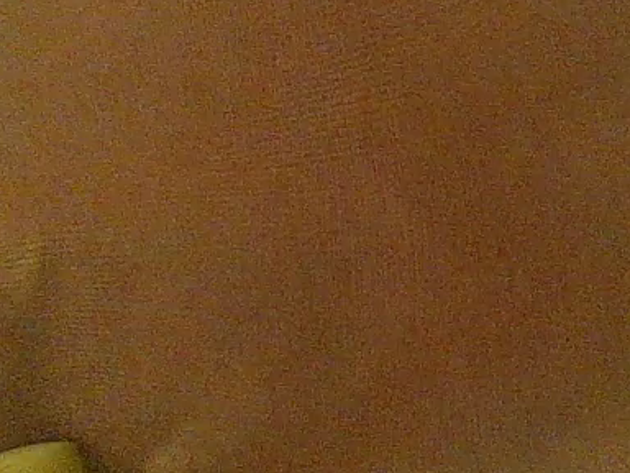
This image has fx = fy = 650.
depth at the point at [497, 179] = 0.09m
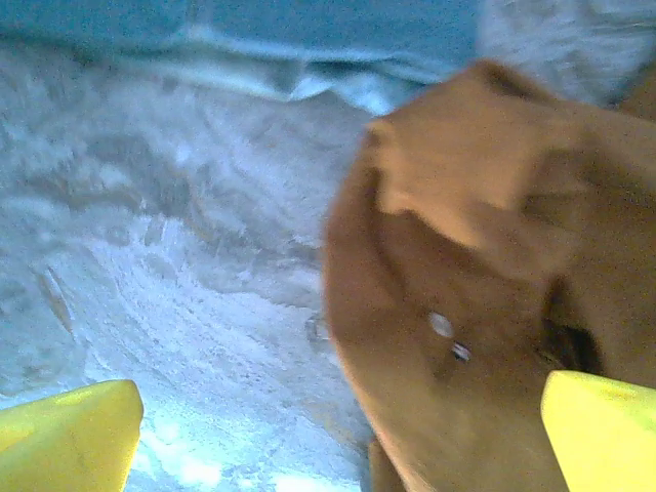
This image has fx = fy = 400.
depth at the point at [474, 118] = 0.18m
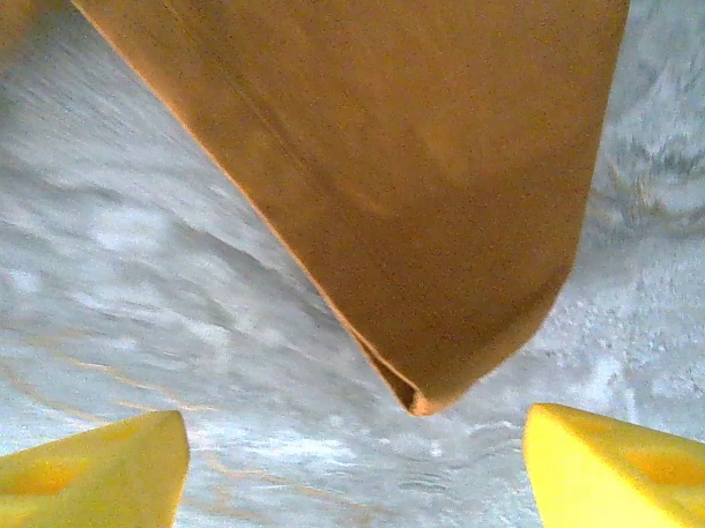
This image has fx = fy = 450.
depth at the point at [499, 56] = 0.14m
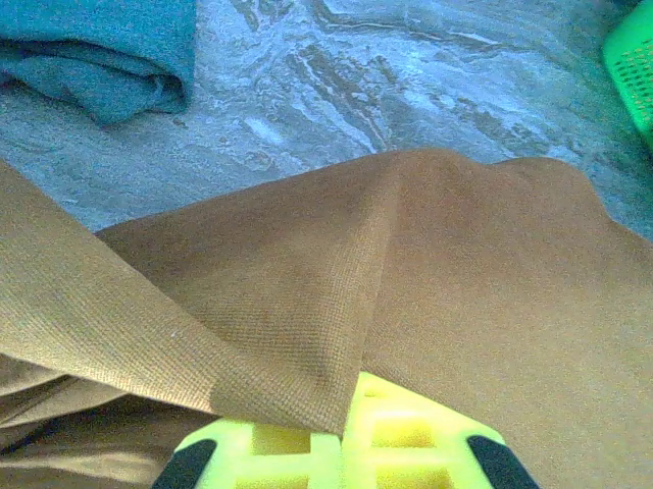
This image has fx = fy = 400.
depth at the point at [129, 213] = 0.28m
